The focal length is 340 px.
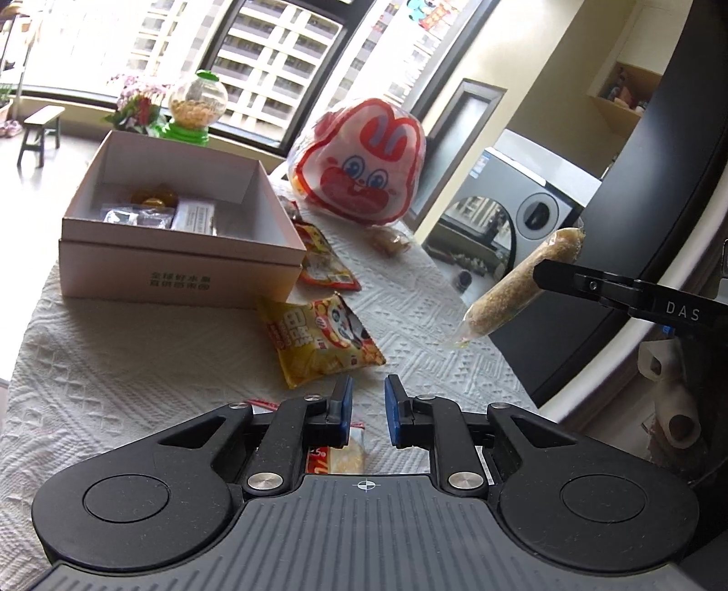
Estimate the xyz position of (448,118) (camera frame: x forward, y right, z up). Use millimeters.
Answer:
(1769, 493, 1076)

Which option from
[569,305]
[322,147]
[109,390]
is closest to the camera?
[109,390]

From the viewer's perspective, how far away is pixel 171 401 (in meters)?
0.183

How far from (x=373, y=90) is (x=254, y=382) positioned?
2.174 metres

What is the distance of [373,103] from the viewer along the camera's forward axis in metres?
0.457

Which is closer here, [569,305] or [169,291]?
[169,291]

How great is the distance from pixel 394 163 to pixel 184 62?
185.5 centimetres

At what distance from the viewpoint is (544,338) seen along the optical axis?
100.2 cm

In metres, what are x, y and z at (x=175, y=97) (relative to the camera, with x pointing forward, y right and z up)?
(0.340, -0.250, 0.269)

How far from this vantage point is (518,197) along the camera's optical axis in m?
1.173

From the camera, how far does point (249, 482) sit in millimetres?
60

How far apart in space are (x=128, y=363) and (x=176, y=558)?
7.59 inches

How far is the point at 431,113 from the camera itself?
1.908 m

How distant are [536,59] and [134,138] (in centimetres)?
174.4

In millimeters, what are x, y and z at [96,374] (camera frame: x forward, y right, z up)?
(161, -169, -47)

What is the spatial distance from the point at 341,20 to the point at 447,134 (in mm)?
942

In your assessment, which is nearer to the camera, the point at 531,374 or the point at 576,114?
the point at 531,374

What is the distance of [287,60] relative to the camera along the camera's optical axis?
5.242 ft

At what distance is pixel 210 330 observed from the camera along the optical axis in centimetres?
24.4

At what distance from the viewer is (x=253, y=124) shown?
6.025ft

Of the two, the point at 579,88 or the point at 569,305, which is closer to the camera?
the point at 569,305

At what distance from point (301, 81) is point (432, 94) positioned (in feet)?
2.714

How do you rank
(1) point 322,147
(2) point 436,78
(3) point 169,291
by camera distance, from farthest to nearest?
(2) point 436,78 → (1) point 322,147 → (3) point 169,291
